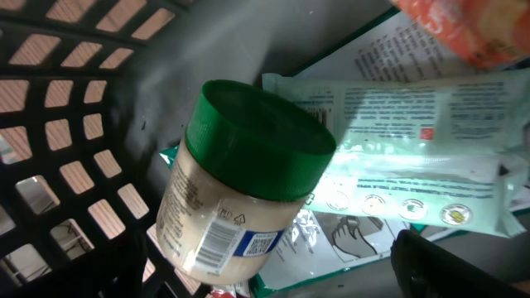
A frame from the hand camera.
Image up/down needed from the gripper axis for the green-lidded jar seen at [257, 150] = up
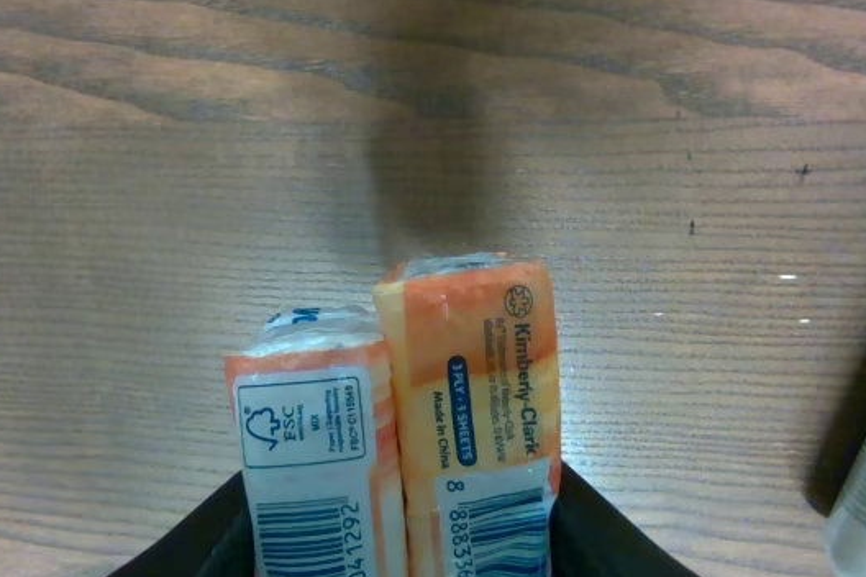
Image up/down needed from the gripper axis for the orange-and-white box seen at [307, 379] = up
